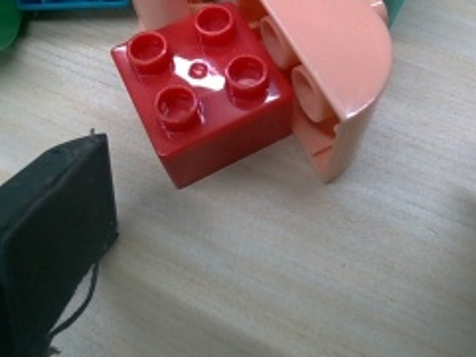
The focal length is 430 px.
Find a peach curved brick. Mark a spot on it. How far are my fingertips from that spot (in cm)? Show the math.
Where the fingertips would meet: at (299, 149), depth ≈ 11.2 cm
Peach curved brick: at (326, 38), depth ≈ 8.4 cm
Forward = object depth - fingertip depth = 8.4 - 11.2 = -2.8 cm
Right of the fingertips ≈ 0.3 cm
Down from the fingertips ≈ -2.3 cm
Distance = √(forward² + right² + down²) = √((-2.8)² + 0.3² + (-2.3)²) = 3.6 cm
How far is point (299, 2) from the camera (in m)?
0.088
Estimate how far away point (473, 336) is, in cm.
8.8
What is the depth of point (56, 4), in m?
0.119
